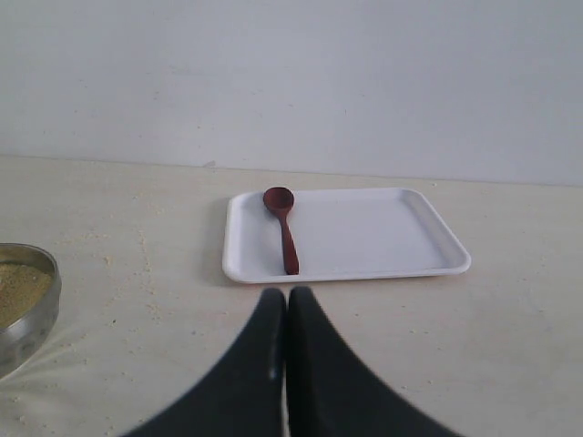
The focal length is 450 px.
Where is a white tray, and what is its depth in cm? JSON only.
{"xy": [371, 232], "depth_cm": 54.3}
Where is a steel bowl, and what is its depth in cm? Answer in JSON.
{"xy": [23, 337], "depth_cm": 32.7}
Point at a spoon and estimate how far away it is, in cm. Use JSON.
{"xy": [278, 199], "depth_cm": 59.3}
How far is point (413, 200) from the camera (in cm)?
60.7
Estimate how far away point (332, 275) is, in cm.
45.5
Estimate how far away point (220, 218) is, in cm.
57.6
